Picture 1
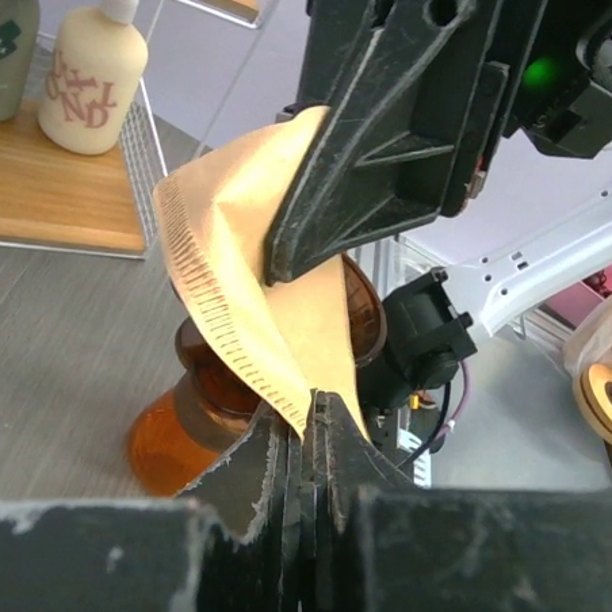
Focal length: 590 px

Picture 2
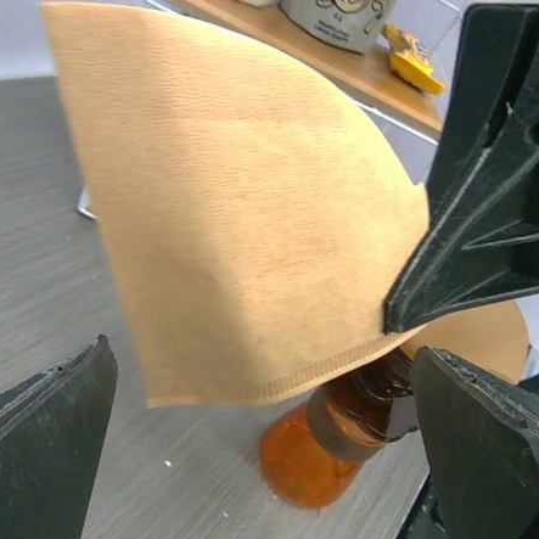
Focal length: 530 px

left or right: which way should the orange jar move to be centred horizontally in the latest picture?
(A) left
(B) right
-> (A) left
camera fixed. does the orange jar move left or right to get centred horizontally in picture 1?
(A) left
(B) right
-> (B) right
